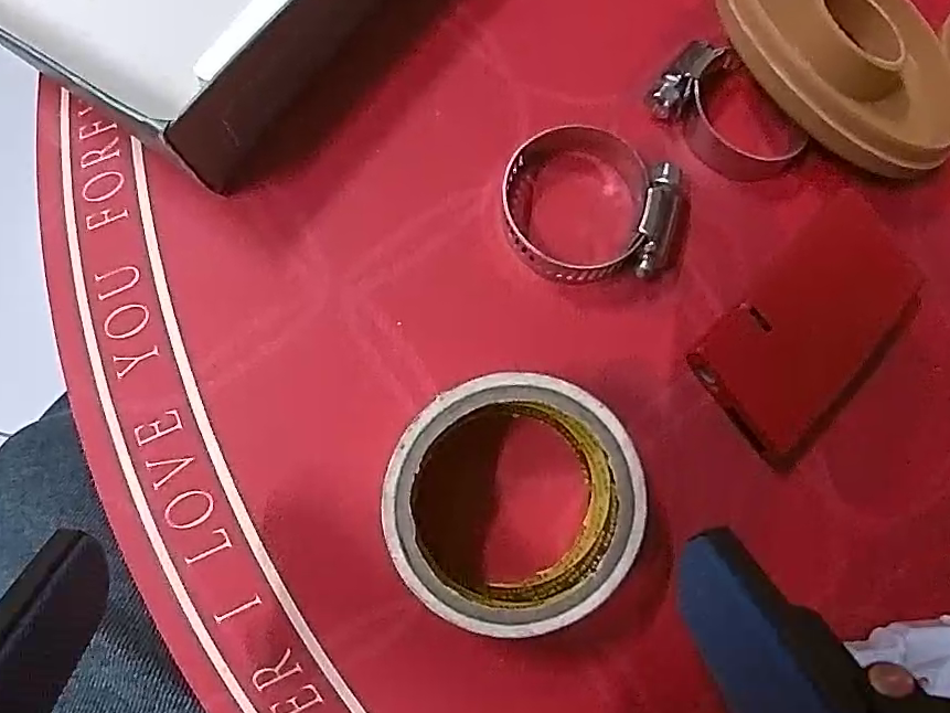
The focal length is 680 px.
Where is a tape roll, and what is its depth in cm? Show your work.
Location: (587, 572)
Edge pixels: (382, 505), (647, 505)
Size in the image = 647 - 382 = 265 px
Physical size: about 4.8 cm
Depth = focal length * physical size / size in the image = 680 * 4.8 / 265 = 12.3 cm
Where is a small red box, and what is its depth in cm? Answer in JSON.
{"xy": [814, 322], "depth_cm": 13.5}
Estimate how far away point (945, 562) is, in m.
0.130
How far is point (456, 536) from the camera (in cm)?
14.4
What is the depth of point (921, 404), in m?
0.139
